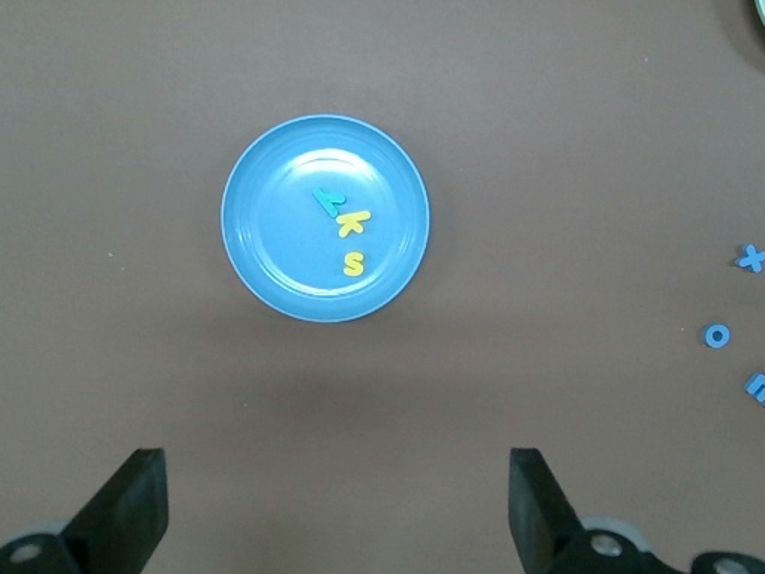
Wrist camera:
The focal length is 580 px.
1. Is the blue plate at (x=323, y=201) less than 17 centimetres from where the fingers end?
No.
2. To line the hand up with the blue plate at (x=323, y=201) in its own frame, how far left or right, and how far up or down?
4.2 centimetres to the left; 6.6 centimetres up.
